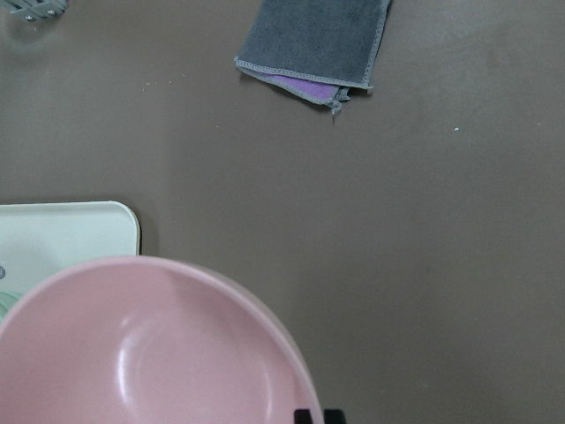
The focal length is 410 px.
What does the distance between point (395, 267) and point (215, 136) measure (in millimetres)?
216

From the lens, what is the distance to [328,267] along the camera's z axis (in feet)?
1.211

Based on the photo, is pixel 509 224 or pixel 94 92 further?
pixel 94 92

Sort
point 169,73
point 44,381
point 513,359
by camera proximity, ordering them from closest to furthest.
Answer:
point 44,381
point 513,359
point 169,73

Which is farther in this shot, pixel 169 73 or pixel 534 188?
pixel 169 73

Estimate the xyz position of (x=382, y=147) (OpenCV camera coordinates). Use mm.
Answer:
(89, -56, 365)

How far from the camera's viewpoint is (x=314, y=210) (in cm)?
37.8

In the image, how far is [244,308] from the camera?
194 mm

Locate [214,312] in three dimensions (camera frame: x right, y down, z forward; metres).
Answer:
(-0.035, 0.051, 0.203)

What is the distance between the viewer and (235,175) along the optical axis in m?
0.406

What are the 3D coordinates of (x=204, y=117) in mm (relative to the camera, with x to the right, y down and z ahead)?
(-82, -97, 422)

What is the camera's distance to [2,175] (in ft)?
1.636

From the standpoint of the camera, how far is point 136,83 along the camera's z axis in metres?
0.452

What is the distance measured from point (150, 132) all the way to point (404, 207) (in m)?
0.275

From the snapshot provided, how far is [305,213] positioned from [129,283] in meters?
0.208

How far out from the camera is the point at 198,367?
0.209 metres

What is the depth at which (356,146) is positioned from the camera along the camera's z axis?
1.221 ft

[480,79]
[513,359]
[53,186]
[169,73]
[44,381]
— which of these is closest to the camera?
[44,381]

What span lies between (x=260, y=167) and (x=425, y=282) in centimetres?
18.3

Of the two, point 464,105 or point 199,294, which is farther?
point 464,105

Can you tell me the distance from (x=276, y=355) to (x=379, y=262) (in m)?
0.182

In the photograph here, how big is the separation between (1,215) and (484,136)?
534 millimetres

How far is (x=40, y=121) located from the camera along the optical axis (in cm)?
48.8
